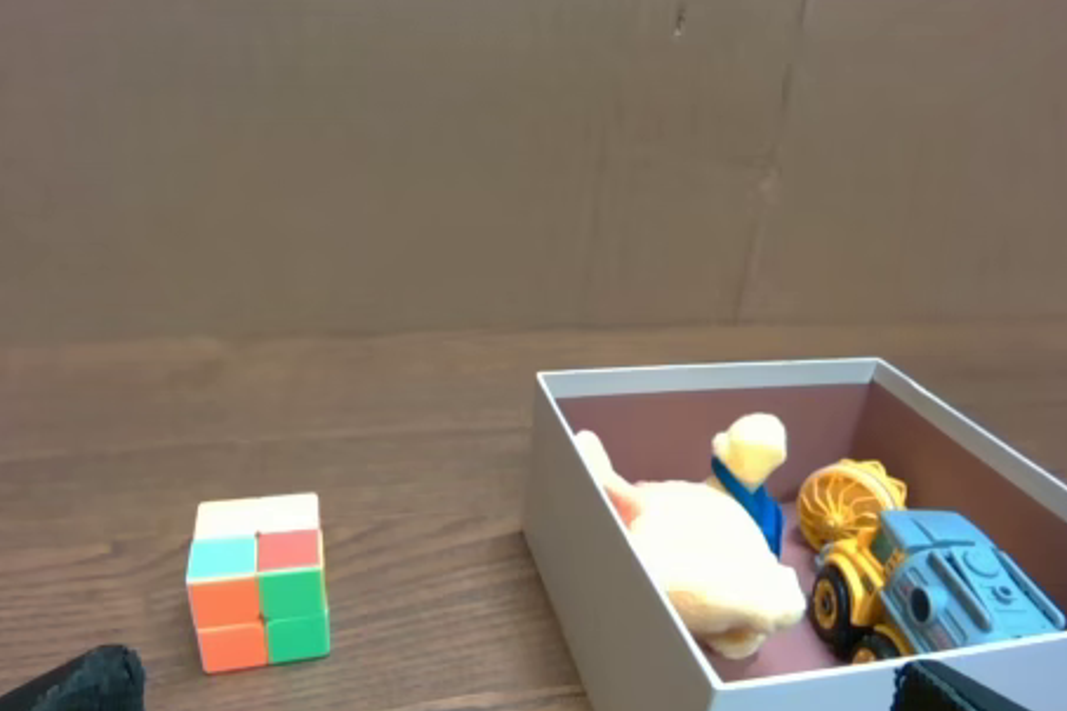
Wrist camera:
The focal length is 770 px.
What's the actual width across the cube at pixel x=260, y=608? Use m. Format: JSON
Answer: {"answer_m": 0.049}
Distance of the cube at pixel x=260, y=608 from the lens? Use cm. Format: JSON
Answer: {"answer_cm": 29.3}
